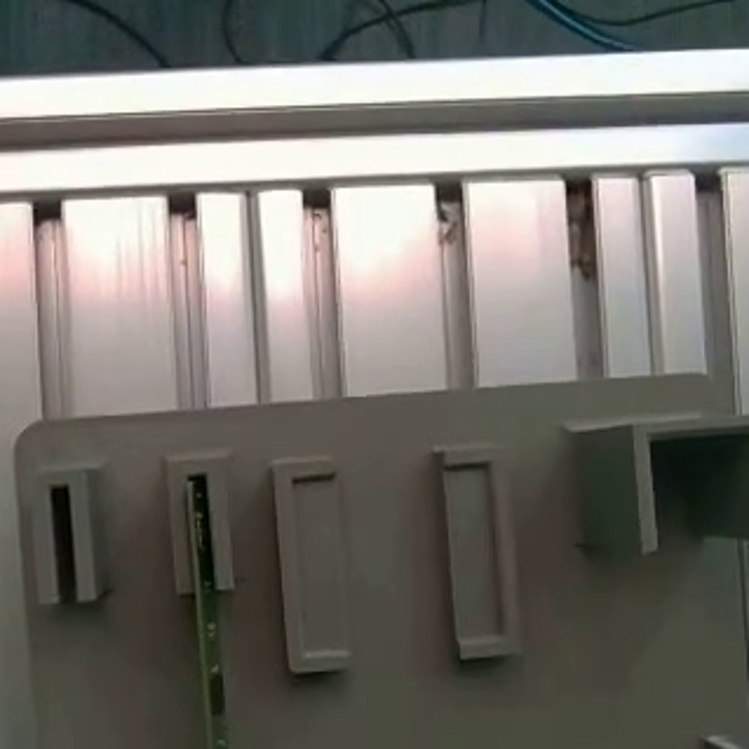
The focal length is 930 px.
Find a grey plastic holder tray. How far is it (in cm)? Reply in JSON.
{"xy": [454, 623], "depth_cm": 25.9}
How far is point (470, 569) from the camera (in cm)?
26.0
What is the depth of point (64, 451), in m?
0.265
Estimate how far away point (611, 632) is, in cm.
27.0
